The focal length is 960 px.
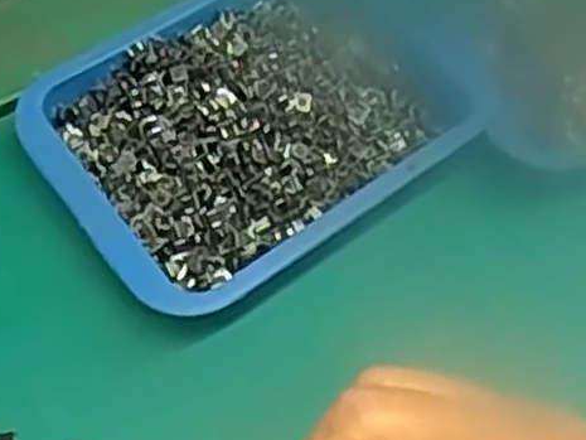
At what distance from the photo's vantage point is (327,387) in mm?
326

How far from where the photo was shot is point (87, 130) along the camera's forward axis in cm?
35.7

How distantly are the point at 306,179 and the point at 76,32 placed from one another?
12.1 cm

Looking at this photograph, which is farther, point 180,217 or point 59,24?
point 59,24

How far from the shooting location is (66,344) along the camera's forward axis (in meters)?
0.33

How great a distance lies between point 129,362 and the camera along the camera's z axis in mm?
325

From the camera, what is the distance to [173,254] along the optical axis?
1.086ft

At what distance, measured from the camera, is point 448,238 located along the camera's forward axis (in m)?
0.34

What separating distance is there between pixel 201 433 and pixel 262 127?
11.1 centimetres

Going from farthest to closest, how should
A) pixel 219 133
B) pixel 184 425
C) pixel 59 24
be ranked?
1. pixel 59 24
2. pixel 219 133
3. pixel 184 425

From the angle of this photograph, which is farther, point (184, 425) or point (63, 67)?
point (63, 67)

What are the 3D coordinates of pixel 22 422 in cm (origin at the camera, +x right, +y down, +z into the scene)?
(-8.9, 6.7, 31.4)

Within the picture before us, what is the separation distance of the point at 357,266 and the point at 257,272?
3.5cm

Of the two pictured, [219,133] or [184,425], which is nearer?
[184,425]

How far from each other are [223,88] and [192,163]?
0.115ft

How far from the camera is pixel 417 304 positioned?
33.5 cm

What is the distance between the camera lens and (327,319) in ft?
1.08

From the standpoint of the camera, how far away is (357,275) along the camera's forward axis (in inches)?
13.11

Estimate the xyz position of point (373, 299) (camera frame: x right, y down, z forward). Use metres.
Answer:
(0.028, 0.027, 0.333)

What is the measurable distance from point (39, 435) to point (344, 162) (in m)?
0.14

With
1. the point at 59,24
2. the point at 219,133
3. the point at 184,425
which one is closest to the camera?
the point at 184,425

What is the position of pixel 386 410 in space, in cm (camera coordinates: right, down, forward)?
(2.0, 4.0, 20.3)

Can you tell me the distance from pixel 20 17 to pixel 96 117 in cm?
6.8
